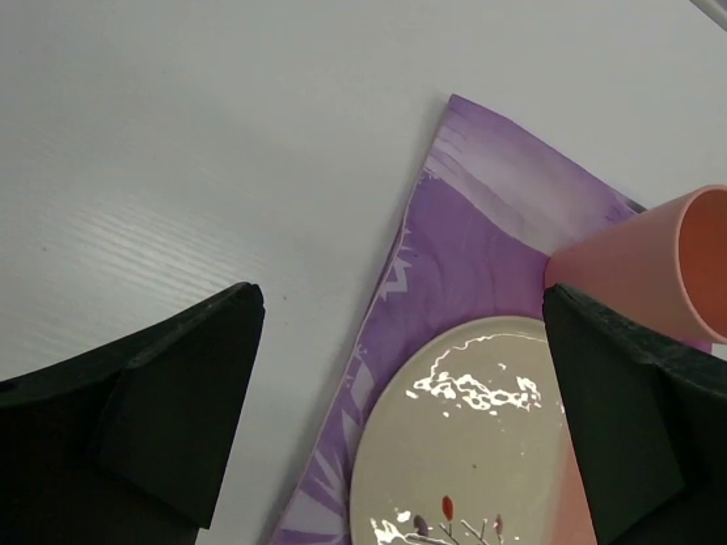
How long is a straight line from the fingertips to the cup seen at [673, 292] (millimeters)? ~176 millimeters
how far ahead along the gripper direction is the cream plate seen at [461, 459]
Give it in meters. ~0.011 meters
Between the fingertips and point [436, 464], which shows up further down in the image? point [436, 464]
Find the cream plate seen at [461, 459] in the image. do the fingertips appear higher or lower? higher
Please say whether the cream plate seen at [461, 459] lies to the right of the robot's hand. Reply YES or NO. YES
